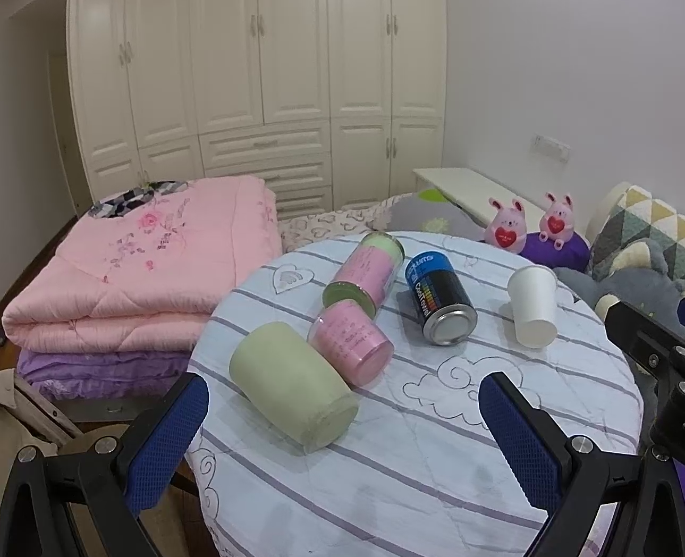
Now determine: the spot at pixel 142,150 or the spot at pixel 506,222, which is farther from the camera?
The spot at pixel 142,150 is deeper.
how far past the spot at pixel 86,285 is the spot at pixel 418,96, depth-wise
by 1.14 m
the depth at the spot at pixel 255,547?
The depth is 0.18 m.
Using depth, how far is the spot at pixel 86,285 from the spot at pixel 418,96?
Just about 2.05 m.
